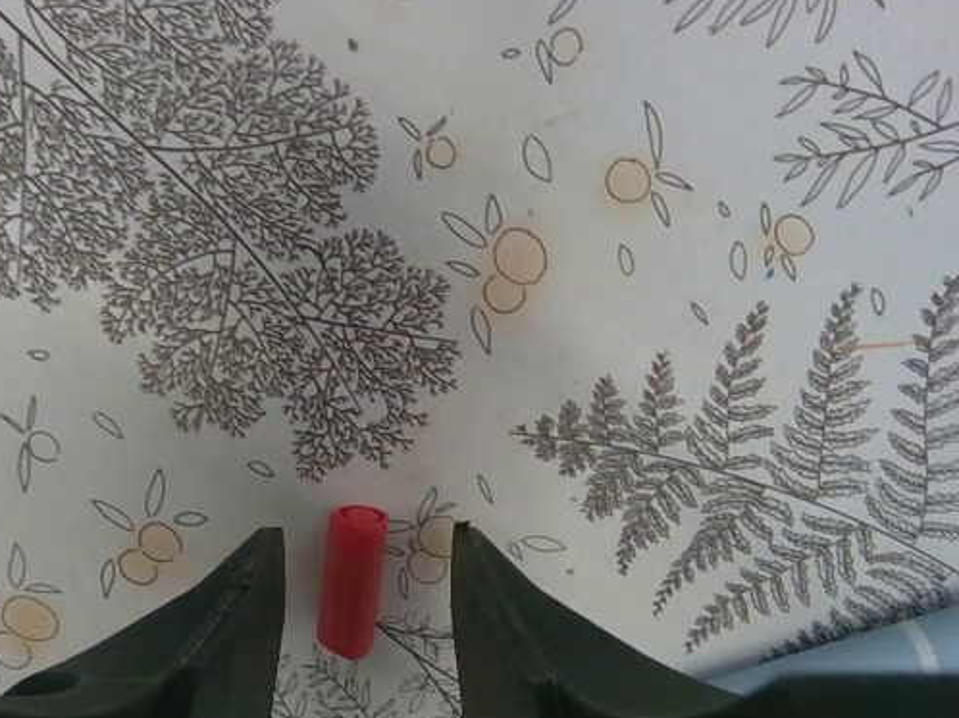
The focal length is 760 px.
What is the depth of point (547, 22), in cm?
13.4
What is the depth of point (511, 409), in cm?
15.4
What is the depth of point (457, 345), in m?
0.151
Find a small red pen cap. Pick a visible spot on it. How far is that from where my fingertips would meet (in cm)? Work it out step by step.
Where the fingertips would meet: at (367, 544), depth ≈ 14.9 cm
Small red pen cap: at (359, 526), depth ≈ 15.7 cm
Ahead = object depth - fingertip depth = 15.7 - 14.9 = 0.8 cm
Right of the fingertips ≈ -0.2 cm
Down from the fingertips ≈ -0.3 cm
Distance = √(ahead² + right² + down²) = √(0.8² + (-0.2)² + (-0.3)²) = 0.9 cm
